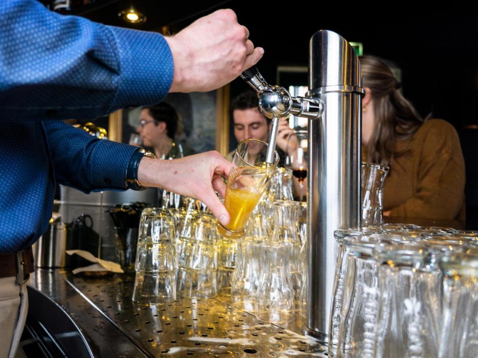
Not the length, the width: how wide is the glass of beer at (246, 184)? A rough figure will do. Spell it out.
Six centimetres.
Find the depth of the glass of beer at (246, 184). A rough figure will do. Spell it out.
One hundred ten centimetres.
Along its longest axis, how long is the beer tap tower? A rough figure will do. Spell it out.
Forty-three centimetres.
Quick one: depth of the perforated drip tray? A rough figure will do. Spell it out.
One hundred fifteen centimetres.
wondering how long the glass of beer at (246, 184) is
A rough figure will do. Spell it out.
Fifteen centimetres.
